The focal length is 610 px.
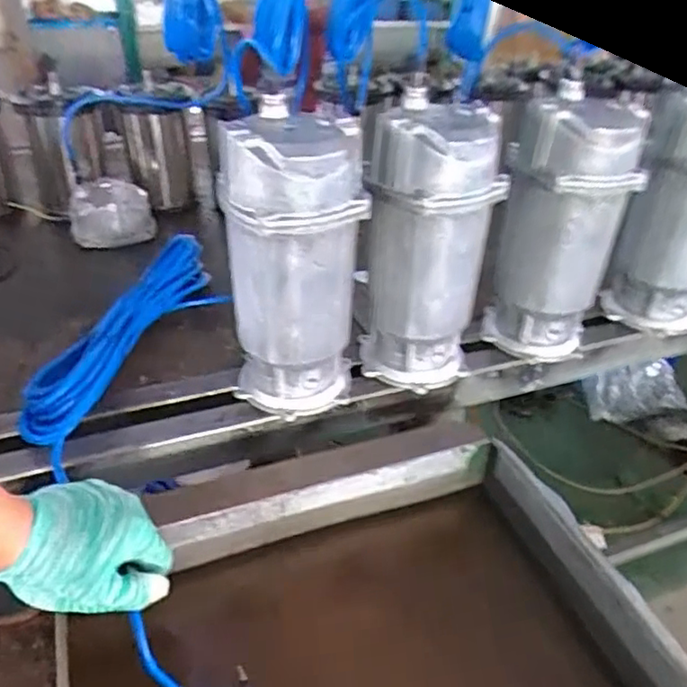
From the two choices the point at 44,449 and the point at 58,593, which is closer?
the point at 58,593

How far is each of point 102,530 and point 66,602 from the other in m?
0.053

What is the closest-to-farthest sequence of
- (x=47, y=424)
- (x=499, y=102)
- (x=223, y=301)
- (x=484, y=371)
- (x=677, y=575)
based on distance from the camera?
(x=47, y=424) → (x=484, y=371) → (x=223, y=301) → (x=499, y=102) → (x=677, y=575)

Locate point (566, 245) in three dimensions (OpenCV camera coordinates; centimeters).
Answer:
(25.6, -11.2, 69.4)

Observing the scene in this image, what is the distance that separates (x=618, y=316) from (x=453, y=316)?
1.081ft

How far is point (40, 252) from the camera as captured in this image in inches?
39.95

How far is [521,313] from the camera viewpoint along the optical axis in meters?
0.748

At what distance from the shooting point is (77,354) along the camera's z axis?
67.9 cm

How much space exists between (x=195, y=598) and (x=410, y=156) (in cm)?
49.0

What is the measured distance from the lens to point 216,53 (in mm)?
823

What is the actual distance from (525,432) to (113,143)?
1.422 m

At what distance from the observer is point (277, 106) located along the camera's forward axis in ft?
1.877

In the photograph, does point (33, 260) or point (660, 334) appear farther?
point (33, 260)

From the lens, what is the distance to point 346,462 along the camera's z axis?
2.028ft

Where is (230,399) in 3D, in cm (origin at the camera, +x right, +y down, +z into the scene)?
(-12.9, 6.4, 69.2)

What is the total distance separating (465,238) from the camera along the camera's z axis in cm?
60.7

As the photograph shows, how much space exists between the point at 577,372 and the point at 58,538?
2.121 ft

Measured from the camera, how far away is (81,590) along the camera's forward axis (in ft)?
1.414

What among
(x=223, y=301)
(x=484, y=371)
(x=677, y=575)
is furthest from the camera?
(x=677, y=575)

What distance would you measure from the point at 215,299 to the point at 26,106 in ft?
1.637

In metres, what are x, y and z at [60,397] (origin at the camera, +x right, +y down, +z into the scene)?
(-0.289, 0.056, 0.619)

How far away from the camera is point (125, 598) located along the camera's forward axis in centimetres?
44.2

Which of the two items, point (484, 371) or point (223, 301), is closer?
point (484, 371)
